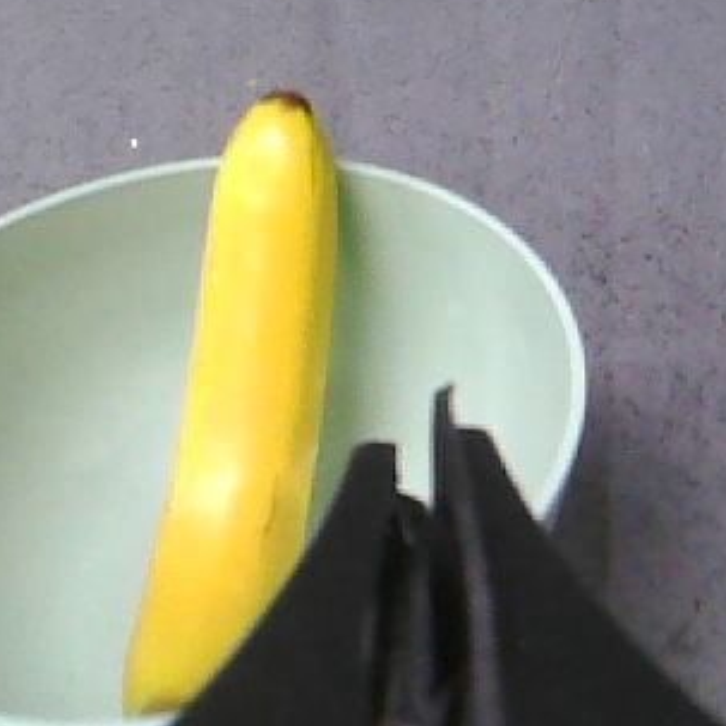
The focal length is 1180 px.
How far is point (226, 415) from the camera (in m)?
0.323
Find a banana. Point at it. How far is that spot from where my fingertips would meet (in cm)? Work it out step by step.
Where the fingertips would meet: at (432, 528), depth ≈ 11.7 cm
Banana: at (231, 533), depth ≈ 31.0 cm
Forward = object depth − fingertip depth = 31.0 − 11.7 = 19.3 cm
Right of the fingertips ≈ -4.8 cm
Down from the fingertips ≈ 5.4 cm
Distance = √(forward² + right² + down²) = √(19.3² + (-4.8)² + 5.4²) = 20.6 cm
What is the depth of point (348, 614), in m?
0.081
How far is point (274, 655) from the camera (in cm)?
7.7
